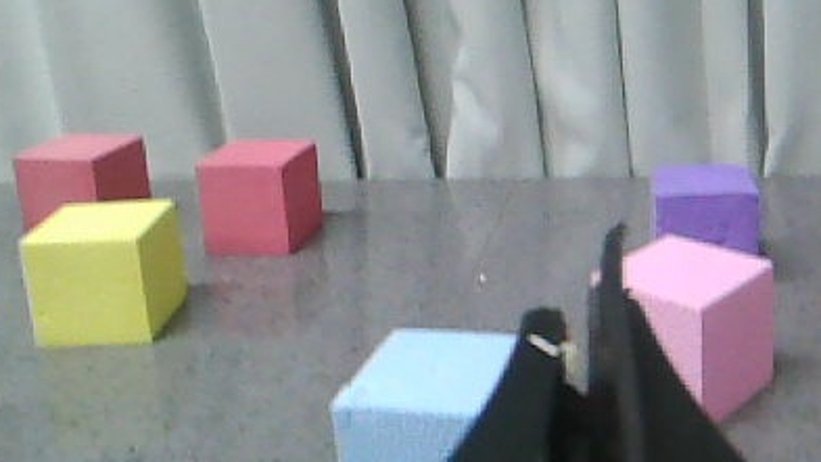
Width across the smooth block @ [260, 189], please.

The real-world width of the smooth block @ [260, 189] is close to 0.078 meters.

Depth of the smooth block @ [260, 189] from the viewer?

The smooth block @ [260, 189] is at a depth of 0.663 meters.

